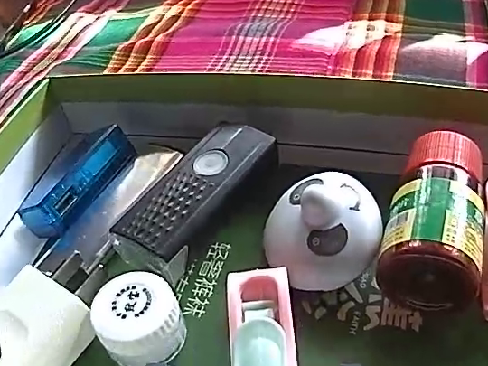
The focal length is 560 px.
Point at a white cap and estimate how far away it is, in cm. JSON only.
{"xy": [138, 322], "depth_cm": 16.2}
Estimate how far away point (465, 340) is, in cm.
16.2
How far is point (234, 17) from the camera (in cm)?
32.7
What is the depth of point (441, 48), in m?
0.27
